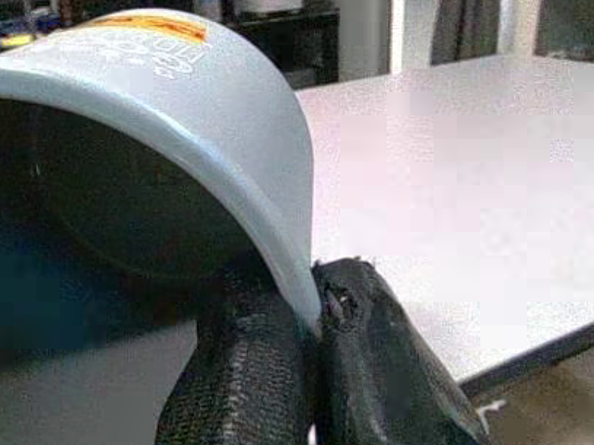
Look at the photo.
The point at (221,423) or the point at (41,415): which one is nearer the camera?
the point at (221,423)
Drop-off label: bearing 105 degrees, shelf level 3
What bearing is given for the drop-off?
105 degrees
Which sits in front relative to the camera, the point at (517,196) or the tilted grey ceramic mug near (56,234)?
the tilted grey ceramic mug near (56,234)
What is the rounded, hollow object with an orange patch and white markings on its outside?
A mug
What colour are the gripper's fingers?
The gripper's fingers are black.
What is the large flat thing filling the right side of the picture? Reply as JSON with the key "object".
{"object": "table"}
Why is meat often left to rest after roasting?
Resting helps the meat hold on to its juices when it is cut.
